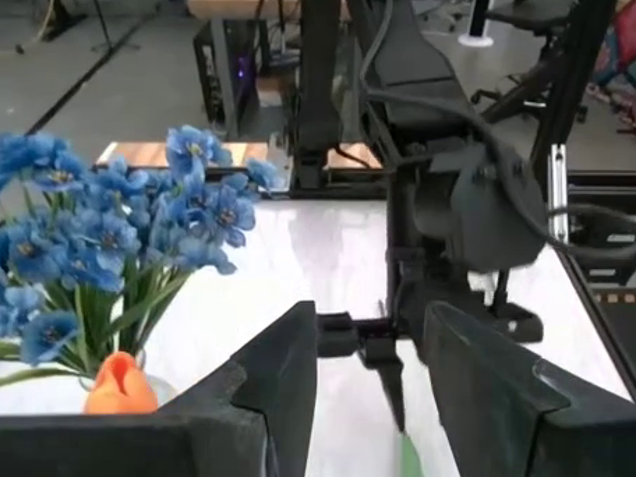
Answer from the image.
From this vantage point, how far off is pixel (162, 105) in feet? Answer: The camera is separated from pixel (162, 105) by 9.7 feet.
Quick one: depth of pixel (230, 89) in feet? Answer: As far as I can tell, pixel (230, 89) is 6.7 feet from the camera.
Is pixel (463, 195) located more distant from the camera compared to pixel (187, 98)? Answer: No.
In terms of distance from the camera, does pixel (176, 71) exceed pixel (374, 43)? Answer: Yes.
